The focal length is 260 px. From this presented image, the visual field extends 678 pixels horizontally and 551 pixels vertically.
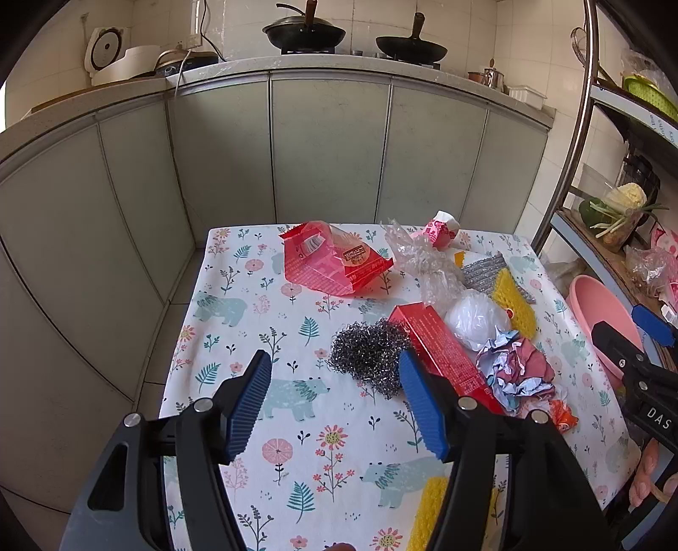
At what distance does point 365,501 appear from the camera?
0.137 meters

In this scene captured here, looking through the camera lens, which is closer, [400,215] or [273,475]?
[273,475]

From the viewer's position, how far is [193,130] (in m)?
0.680

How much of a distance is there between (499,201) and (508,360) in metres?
1.123

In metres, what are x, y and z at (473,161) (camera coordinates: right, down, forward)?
(0.547, -0.507, 0.855)

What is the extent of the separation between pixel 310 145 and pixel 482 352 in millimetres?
843

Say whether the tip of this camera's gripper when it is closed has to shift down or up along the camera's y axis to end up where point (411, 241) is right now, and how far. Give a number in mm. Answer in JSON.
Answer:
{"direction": "up", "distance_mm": 82}

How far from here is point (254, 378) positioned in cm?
9.3

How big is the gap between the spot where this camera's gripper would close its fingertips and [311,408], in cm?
8.7

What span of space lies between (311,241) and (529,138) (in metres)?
1.126

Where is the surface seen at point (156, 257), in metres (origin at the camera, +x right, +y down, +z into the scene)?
(-0.594, -0.099, 0.713)

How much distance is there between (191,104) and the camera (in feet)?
2.006

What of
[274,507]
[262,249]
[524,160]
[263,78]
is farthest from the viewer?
[524,160]

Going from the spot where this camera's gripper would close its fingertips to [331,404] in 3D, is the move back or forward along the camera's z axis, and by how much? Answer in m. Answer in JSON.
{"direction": "forward", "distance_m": 0.063}

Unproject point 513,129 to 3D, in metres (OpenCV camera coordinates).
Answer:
(0.721, -0.648, 0.735)

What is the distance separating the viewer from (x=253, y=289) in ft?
0.907

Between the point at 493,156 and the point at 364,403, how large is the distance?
1092mm

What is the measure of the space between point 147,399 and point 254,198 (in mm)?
794

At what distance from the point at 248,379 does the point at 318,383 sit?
12.6 centimetres

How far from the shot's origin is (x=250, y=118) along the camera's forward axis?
0.697 meters

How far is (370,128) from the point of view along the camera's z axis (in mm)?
767

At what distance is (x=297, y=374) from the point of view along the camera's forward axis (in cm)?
21.1

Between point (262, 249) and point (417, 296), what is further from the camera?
point (262, 249)

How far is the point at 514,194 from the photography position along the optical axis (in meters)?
0.958

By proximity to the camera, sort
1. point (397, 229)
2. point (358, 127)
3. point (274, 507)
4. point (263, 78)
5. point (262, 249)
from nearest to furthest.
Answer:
point (274, 507), point (397, 229), point (262, 249), point (263, 78), point (358, 127)

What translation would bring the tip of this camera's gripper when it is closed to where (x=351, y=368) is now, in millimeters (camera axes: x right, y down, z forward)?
(12, 26, 63)

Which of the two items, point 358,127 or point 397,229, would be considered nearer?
point 397,229
